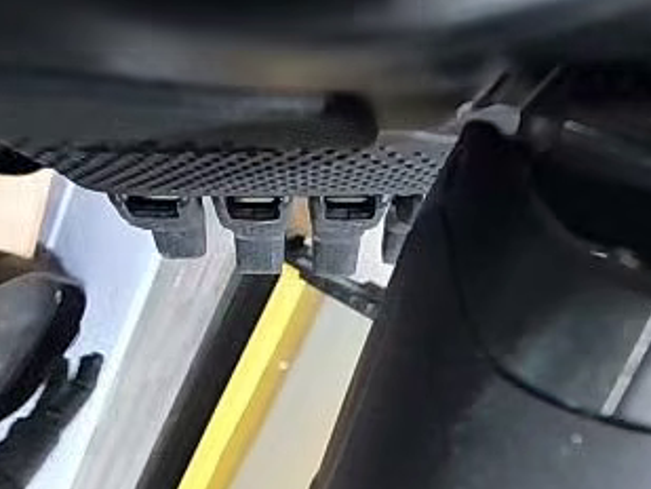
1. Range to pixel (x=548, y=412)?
around 5.8 centimeters
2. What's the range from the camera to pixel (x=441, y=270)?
around 6.2 centimeters
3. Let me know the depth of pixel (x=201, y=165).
around 9.7 centimeters
